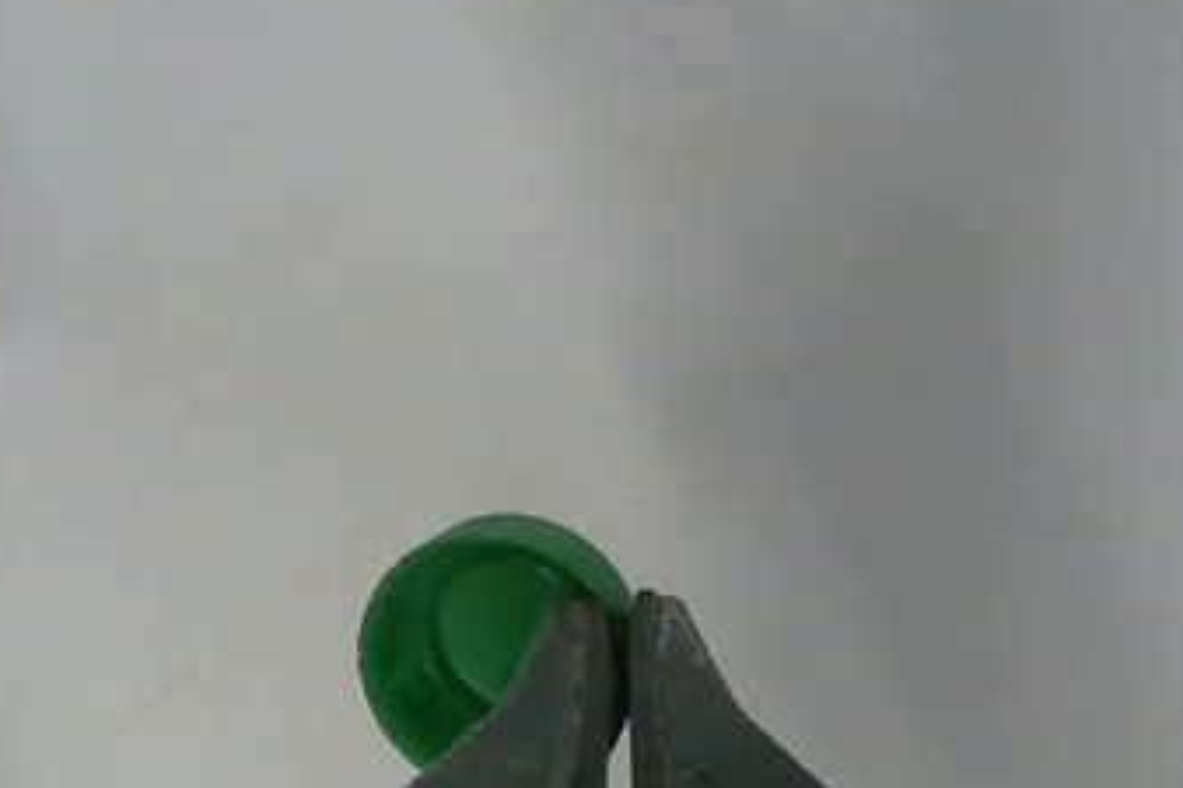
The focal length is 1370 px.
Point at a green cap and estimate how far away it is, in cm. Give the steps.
Location: (453, 621)
Edges: (367, 697), (580, 538)
Apparent size = √((580 − 367)² + (697 − 538)²) = 266 px
Actual size ≈ 3.1 cm
Depth = focal length × actual size ÷ apparent size = 1370 × 3.1 ÷ 266 = 16.0 cm
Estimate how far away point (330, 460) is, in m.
0.312
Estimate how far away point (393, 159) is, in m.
0.291
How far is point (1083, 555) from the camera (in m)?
0.230
